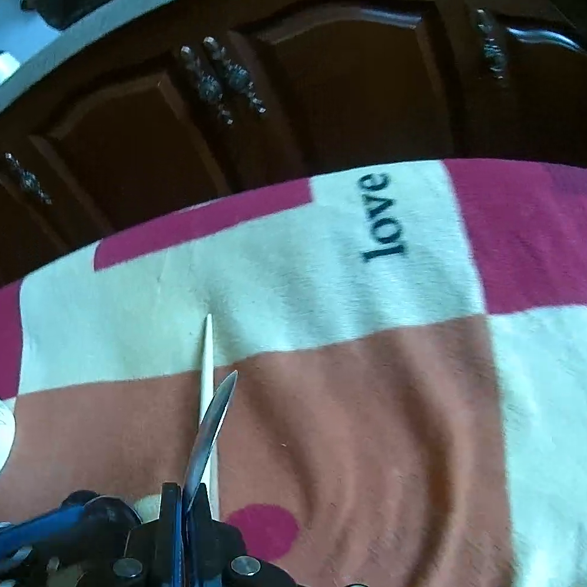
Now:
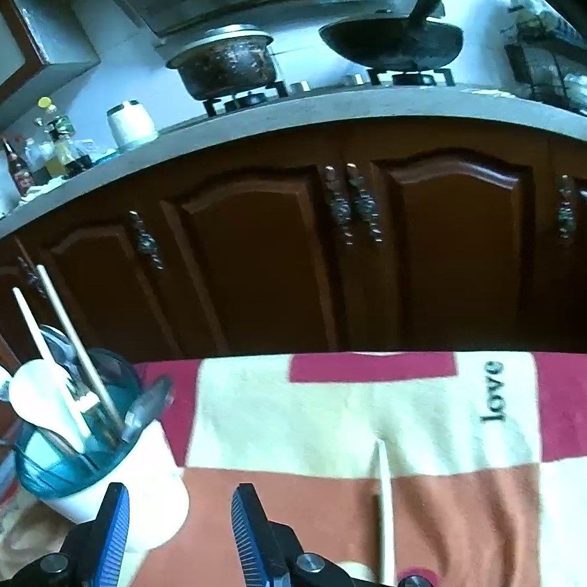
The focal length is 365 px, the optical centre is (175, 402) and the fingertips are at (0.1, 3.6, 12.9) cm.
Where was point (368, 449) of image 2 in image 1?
[194, 330]
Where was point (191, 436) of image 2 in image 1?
[21, 362]
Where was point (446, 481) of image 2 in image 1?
[310, 358]
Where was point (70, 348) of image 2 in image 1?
out of view
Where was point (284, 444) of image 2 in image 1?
[96, 347]
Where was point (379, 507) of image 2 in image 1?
[200, 407]
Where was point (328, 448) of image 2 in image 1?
[143, 339]
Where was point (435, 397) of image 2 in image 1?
[279, 238]
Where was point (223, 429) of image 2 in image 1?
[42, 346]
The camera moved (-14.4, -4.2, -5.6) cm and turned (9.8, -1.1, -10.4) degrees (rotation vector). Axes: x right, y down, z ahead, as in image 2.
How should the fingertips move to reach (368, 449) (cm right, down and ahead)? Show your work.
In image 1: (194, 330)
Lens distortion: too large to triangulate
Depth by eye ≈ 27.2 cm
Right of the camera ≈ 16.1 cm
Down from the camera ≈ 3.9 cm
Offset = (right, down, depth) - fingertips = (16.1, 3.9, 27.2) - (0.1, 3.6, 12.9) = (16.0, 0.3, 14.3) cm
Between the fingers? no
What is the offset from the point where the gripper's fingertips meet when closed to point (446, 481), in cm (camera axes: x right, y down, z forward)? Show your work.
In image 1: (310, 358)
Lens distortion: too large to triangulate
Depth by eye ≈ 22.3 cm
Right of the camera ≈ 21.3 cm
Down from the camera ≈ 6.2 cm
Offset = (right, down, depth) - fingertips = (21.3, 6.2, 22.3) - (0.1, 3.6, 12.9) = (21.2, 2.6, 9.4) cm
Between the fingers? no
